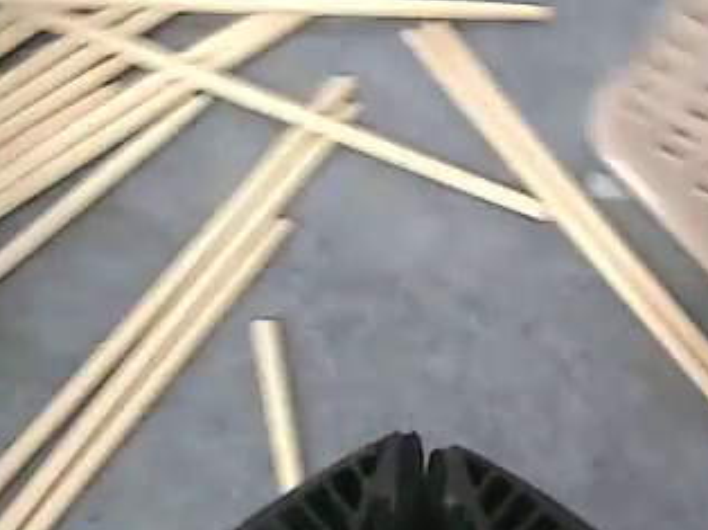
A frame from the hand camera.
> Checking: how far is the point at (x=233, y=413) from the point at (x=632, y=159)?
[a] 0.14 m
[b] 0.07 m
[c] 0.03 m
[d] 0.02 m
a
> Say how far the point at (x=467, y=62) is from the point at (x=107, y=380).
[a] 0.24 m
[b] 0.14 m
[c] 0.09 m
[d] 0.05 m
b
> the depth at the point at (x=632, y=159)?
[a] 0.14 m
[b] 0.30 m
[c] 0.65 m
b
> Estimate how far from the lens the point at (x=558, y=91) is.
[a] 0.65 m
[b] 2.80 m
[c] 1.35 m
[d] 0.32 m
d
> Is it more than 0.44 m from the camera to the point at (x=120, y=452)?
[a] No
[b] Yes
a
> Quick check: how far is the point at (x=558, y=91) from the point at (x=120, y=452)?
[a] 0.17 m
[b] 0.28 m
a
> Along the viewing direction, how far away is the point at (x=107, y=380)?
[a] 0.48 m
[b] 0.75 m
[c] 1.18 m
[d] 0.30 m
d
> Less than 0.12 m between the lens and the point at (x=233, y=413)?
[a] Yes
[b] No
b
